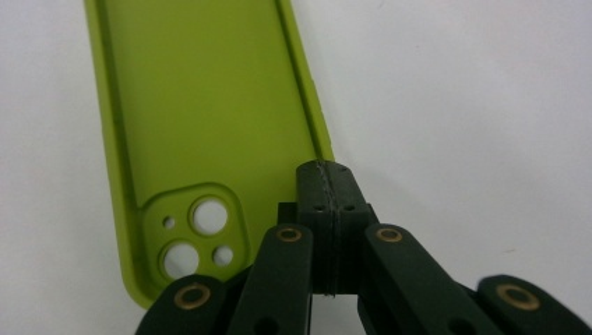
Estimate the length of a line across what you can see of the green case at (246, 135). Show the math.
Actual size ≈ 7.9 cm
Edge pixels: (107, 154), (324, 125)
Size in the image = sqrt((324 - 107)^2 + (154 - 125)^2) = 219 px
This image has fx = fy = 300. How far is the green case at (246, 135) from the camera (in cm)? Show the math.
Depth = focal length * actual size / size in the image = 300 * 7.9 / 219 = 10.8 cm
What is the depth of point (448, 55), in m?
0.14
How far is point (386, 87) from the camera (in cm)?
13.1
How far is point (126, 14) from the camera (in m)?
0.11
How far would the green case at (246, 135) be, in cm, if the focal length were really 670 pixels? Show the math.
Depth = focal length * actual size / size in the image = 670 * 7.9 / 219 = 24.2 cm
